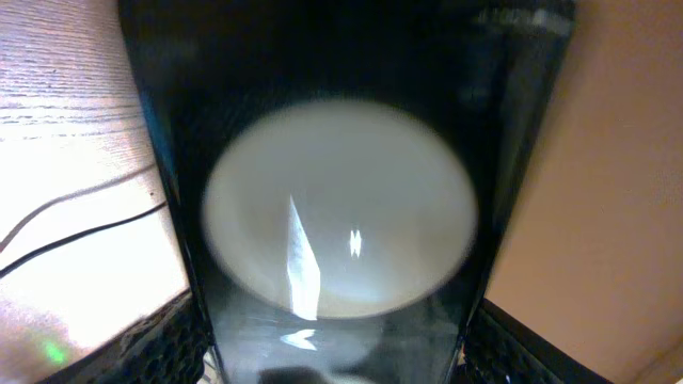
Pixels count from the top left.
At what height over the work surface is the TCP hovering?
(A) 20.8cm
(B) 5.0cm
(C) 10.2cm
A
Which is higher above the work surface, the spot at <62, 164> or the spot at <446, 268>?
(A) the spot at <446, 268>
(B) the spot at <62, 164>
A
